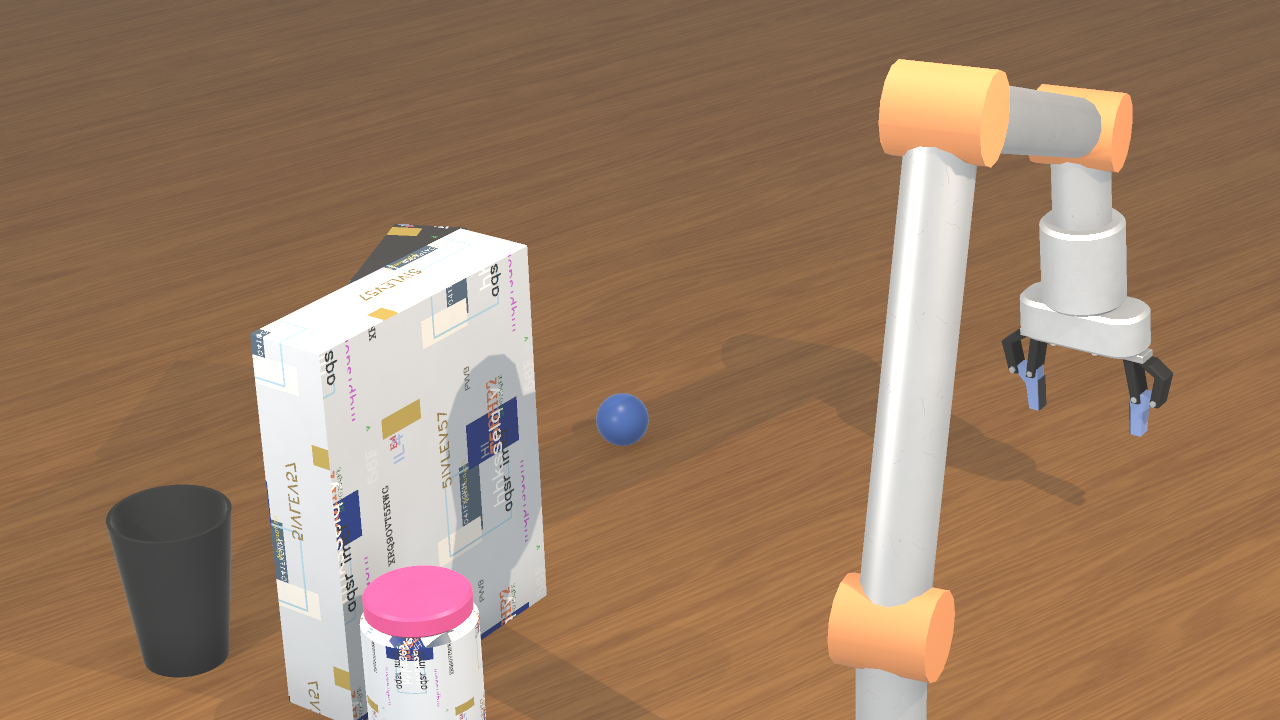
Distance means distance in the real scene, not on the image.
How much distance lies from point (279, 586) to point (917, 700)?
446mm

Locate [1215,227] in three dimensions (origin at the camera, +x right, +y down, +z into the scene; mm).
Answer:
(554, -128, 2464)

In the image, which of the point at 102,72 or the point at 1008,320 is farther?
the point at 102,72

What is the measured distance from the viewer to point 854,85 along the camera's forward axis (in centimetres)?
288.2

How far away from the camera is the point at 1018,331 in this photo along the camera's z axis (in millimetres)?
1905

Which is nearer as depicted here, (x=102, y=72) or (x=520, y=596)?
(x=520, y=596)

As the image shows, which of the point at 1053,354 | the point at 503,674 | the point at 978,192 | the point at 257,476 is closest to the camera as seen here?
the point at 503,674

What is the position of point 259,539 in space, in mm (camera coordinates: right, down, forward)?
(-291, 137, 1958)

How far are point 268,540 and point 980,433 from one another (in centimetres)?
58.0

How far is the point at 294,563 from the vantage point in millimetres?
1687

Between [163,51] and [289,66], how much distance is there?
0.177m

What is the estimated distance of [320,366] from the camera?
5.251 ft

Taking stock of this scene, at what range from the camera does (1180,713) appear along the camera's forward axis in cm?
169.6

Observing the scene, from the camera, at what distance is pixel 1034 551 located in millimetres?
1900

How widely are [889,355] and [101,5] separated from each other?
2.018 metres

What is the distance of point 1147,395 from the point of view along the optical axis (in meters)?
1.855

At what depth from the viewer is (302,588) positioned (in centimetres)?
169.1

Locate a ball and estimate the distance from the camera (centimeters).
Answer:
[622, 419], 205.5 centimeters

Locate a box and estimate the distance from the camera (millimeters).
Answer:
[400, 450], 1686 millimeters
